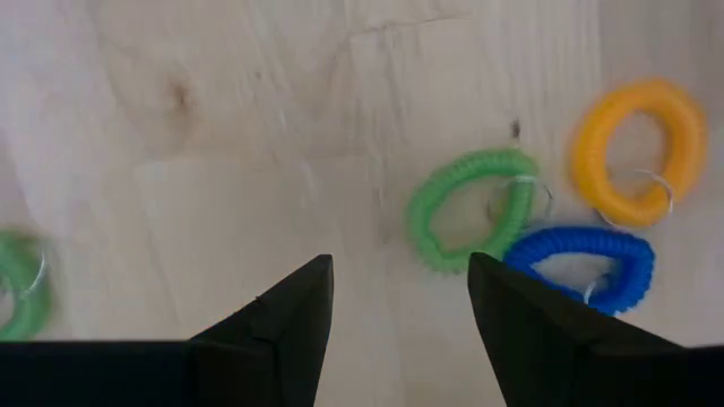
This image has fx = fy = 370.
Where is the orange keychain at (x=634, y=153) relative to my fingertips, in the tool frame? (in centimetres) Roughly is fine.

9 centimetres right, 3 centimetres up, 4 centimetres forward

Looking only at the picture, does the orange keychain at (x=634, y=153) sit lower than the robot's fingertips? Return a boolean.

False

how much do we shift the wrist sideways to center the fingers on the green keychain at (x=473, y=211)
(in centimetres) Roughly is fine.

3 centimetres right

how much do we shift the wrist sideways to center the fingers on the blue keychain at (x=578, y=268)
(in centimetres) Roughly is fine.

7 centimetres right

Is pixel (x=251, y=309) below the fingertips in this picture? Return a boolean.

True

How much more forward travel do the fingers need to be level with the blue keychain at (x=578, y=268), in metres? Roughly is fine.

0.03 metres

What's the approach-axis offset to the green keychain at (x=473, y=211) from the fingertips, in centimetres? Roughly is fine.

3 centimetres

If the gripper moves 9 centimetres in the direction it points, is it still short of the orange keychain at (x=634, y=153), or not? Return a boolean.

False

